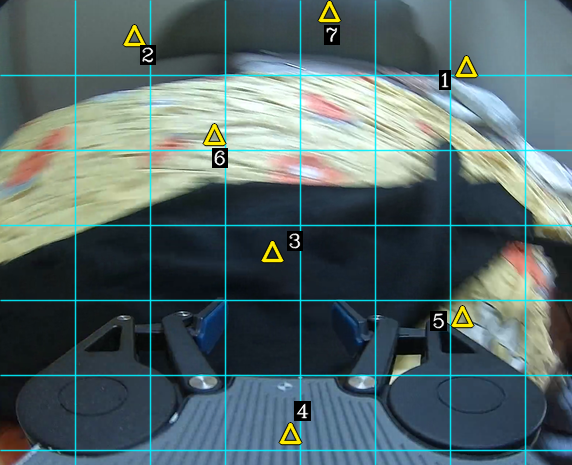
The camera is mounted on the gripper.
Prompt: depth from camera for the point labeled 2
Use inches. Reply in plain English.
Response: The point labeled 2 lies at roughly 35.6 in from the camera.

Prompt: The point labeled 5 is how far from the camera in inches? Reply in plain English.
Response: In camera coordinates, the point labeled 5 has a depth of 8.1 in.

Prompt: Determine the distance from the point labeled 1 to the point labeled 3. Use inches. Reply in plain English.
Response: In the real scene, the point labeled 1 and the point labeled 3 are separated by 92.1 in, point to point.

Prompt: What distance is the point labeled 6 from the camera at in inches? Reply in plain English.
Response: Seen from the camera, the point labeled 6 lies at a depth of 15.7 in.

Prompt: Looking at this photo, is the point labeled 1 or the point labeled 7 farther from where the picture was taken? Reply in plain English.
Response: Seen from the camera, of the point labeled 1 and the point labeled 7 the further one is the point labeled 1.

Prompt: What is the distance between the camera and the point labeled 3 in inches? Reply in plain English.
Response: The depth of the point labeled 3 is 9.5 in.

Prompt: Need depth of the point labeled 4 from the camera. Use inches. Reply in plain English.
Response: The image puts the point labeled 4 at a depth of 1.6 in.

